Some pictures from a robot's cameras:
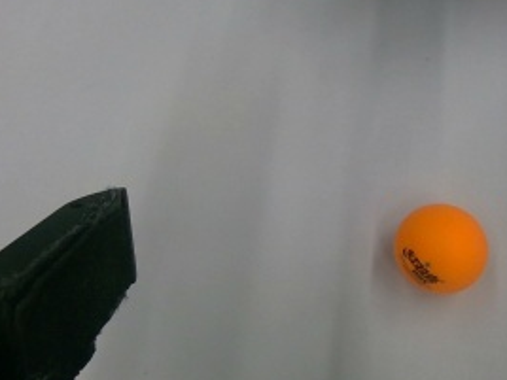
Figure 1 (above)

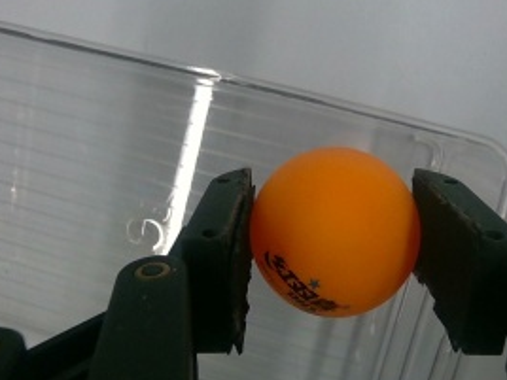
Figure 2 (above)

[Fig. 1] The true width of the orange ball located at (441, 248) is 0.040 m.
